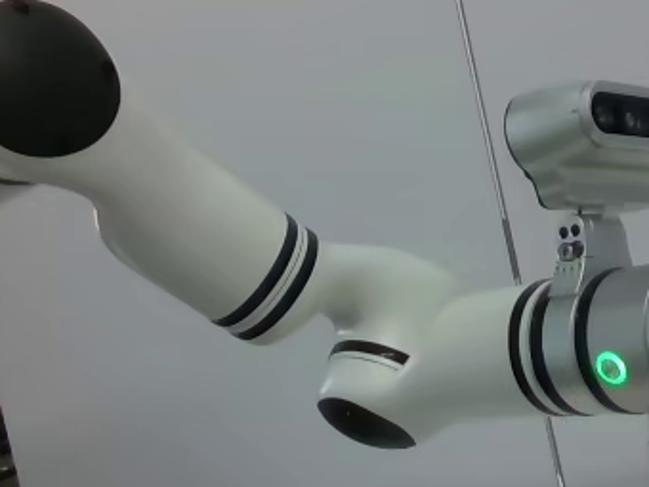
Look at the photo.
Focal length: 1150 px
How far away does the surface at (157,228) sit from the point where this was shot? 468 mm
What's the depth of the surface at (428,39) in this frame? 826 mm
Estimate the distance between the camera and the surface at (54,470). 861 mm
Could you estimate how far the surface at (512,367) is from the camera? 459 mm
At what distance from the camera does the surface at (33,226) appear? 857 mm
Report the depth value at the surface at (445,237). 831 mm
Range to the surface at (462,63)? 824 mm
